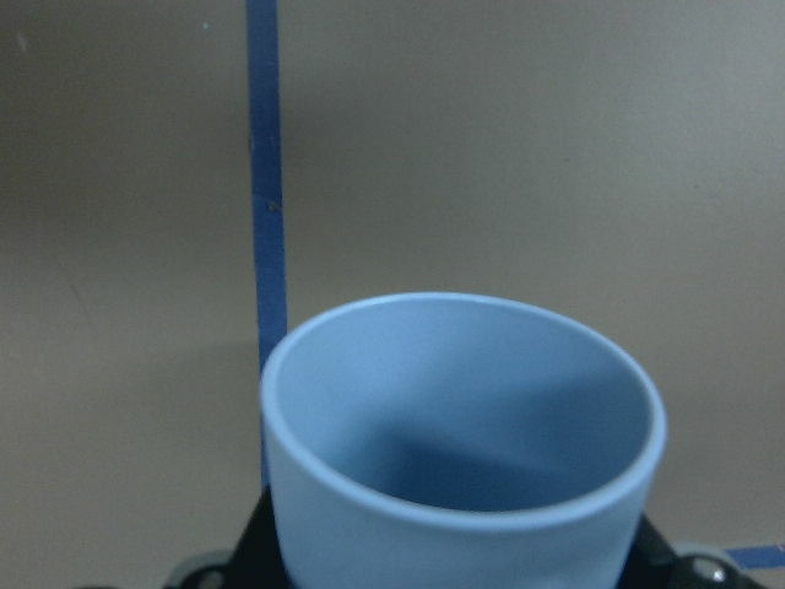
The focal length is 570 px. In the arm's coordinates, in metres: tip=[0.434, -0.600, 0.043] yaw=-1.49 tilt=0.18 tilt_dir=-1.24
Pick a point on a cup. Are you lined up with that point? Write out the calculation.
Cup: pixel (460, 430)
Spot straight below the gripper: (437, 501)
Error right in the picture ~ 0.004 m
Error up in the picture ~ 0.023 m
Picture right, in the arm's axes = (cos(yaw), sin(yaw)) = (cos(-1.49), sin(-1.49)) = (0.081, -0.997)
Picture up, in the arm's axes = (-sin(yaw), cos(yaw)) = (0.997, 0.081)
Move = error right * picture right + error up * picture up = 0.004 * (0.081, -0.997) + 0.023 * (0.997, 0.081) = (0.023, -0.002) m
Goal = tip + move = (0.434, -0.600) + (0.023, -0.002) = (0.457, -0.602) m
Length of the move = sqrt(0.023**2 + (-0.002)**2) = 0.023 m
Lined up (within 0.02 m)? 0.023 >= 0.02, so no
